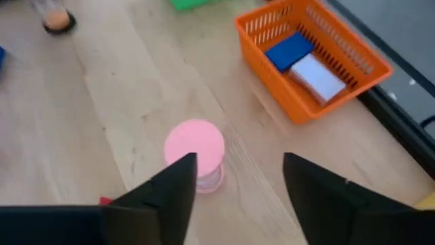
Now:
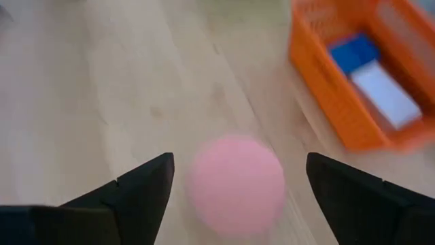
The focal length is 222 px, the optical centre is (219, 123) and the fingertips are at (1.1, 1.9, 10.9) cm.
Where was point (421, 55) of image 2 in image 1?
[340, 45]
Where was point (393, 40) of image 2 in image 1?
[321, 35]
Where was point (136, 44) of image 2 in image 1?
[122, 67]
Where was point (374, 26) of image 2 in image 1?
[306, 25]
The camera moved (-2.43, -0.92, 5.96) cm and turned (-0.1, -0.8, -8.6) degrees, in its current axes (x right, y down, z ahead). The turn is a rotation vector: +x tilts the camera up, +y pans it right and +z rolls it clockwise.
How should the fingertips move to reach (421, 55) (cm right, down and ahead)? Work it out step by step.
Same point in image 1: (340, 45)
Lens distortion: small
With the camera's turn undone = (340, 45) rotated by (0.1, 0.8, 8.6) degrees = (355, 63)
Parallax in x = 355 - 421 = -66 px
Pixels from centre = 355 - 219 = 136 px
Depth = (focal length · move right - pixels from centre · move ahead) / parallax = (222 · (-2.43) - 136 · 5.96) / (-66) = (-539.46 - 810.56) / (-66) = -1350.02 / (-66) = 20.5 cm
Right of the camera ≈ 19.0 cm
Down from the camera ≈ -6.3 cm
From the fingertips = (right, down, depth) - fingertips = (19.0, -6.3, 20.5) - (1.1, 1.9, 10.9) = (17.9, -8.2, 9.6) cm
Is that point where the fingertips would close? no
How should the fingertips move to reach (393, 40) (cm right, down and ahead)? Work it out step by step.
Same point in image 1: (321, 35)
Lens distortion: small
With the camera's turn undone = (321, 35) rotated by (0.1, 0.8, 8.6) degrees = (337, 51)
Parallax in x = 337 - 393 = -56 px
Pixels from centre = 337 - 219 = 118 px
Depth = (focal length · move right - pixels from centre · move ahead) / parallax = (222 · (-2.43) - 118 · 5.96) / (-56) = (-539.46 - 703.28) / (-56) = -1242.74 / (-56) = 22.2 cm
Right of the camera ≈ 17.7 cm
Down from the camera ≈ -8.3 cm
From the fingertips = (right, down, depth) - fingertips = (17.7, -8.3, 22.2) - (1.1, 1.9, 10.9) = (16.6, -10.2, 11.3) cm
Is that point where the fingertips would close? no
